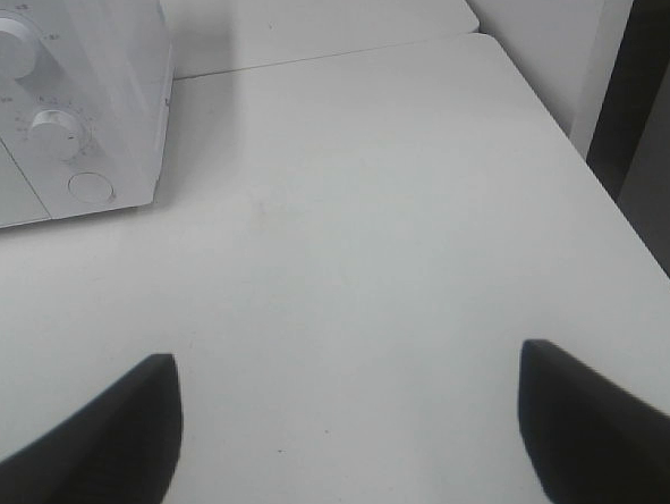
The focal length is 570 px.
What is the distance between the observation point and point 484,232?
485 millimetres

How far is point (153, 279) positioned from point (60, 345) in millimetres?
85

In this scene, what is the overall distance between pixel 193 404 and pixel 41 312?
16.8 cm

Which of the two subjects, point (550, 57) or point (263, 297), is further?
point (550, 57)

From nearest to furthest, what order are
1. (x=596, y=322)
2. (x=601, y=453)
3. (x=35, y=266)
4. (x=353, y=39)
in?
(x=601, y=453)
(x=596, y=322)
(x=35, y=266)
(x=353, y=39)

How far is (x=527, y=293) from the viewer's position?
1.438ft

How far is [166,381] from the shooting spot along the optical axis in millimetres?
110

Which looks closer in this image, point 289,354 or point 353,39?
point 289,354

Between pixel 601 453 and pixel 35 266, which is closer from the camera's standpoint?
pixel 601 453

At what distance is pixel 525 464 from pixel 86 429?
324 millimetres

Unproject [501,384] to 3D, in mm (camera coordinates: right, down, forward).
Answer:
(114, 90, 390)

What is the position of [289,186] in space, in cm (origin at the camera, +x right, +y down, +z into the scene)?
(-4.4, -6.3, 54.8)

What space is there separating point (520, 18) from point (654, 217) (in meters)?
0.712

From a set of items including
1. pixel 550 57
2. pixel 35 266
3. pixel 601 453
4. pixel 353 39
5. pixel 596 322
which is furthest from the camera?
pixel 353 39

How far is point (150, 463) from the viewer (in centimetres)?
10.3

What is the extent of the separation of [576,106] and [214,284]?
0.408m

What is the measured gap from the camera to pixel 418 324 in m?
0.429

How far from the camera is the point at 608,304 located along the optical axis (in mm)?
425

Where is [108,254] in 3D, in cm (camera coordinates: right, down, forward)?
(-20.2, 0.2, 51.0)

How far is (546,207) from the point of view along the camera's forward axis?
0.498 metres

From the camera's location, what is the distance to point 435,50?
0.692 meters

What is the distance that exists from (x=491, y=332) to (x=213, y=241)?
0.822ft

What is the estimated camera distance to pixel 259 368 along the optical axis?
41.7cm
